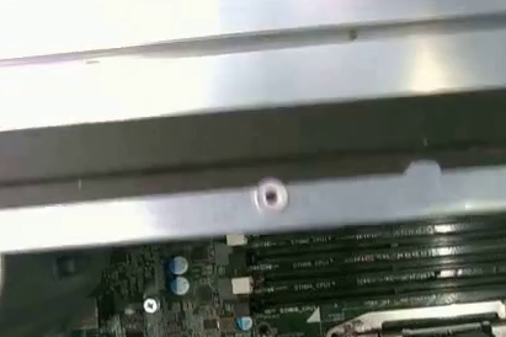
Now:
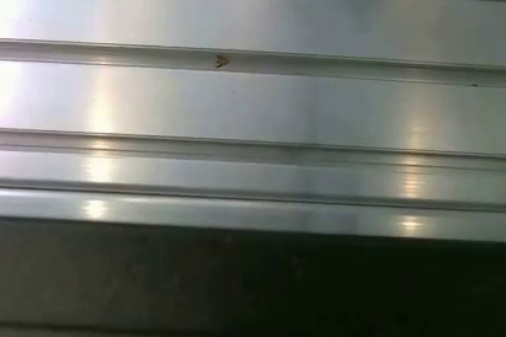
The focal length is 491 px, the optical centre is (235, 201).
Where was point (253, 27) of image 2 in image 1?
[380, 0]
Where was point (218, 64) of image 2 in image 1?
[351, 37]
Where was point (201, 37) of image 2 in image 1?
[337, 14]
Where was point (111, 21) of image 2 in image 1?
[259, 11]
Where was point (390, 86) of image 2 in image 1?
[503, 34]
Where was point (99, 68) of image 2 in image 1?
[253, 52]
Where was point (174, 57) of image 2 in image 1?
[315, 34]
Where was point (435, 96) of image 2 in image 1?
out of view
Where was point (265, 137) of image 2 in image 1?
[402, 92]
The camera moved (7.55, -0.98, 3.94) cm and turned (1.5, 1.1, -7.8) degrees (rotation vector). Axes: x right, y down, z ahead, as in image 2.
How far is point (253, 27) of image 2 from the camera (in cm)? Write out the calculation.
Same point in image 1: (380, 0)
Lens distortion: small
Without the rotation = (380, 0) rotated by (-1.5, -1.1, 7.8) degrees = (393, 36)
Parallax in x = 393 - 253 = 140 px
Pixels from centre = 393 - 235 = 158 px
Depth = (focal length * move right - pixels from centre * move ahead) / parallax = (491 * 7.55 - 158 * 3.94) / 140 = (3707.05 - 622.52) / 140 = 3084.53 / 140 = 22.0 cm
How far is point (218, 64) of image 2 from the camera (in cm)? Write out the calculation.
Same point in image 1: (351, 37)
Lens distortion: small
Without the rotation = (351, 37) rotated by (-1.5, -1.1, 7.8) degrees = (360, 68)
Parallax in x = 360 - 218 = 142 px
Pixels from centre = 360 - 235 = 125 px
Depth = (focal length * move right - pixels from centre * move ahead) / parallax = (491 * 7.55 - 125 * 3.94) / 142 = (3707.05 - 492.5) / 142 = 3214.55 / 142 = 22.6 cm
